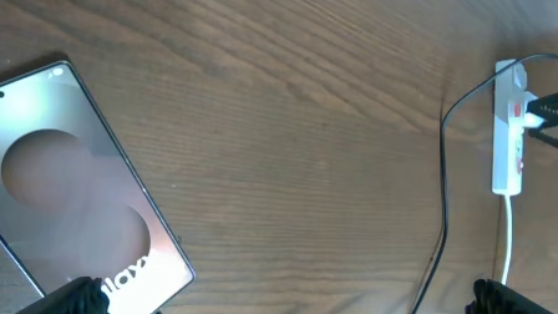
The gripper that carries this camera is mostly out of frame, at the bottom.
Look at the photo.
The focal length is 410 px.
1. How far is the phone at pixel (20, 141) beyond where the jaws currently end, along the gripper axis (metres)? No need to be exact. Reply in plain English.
The gripper's remaining advance to be level with the phone is 0.13 m.
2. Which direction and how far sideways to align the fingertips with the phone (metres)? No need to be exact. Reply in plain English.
The left/right displacement of the phone relative to the tool tip is 0.15 m left.
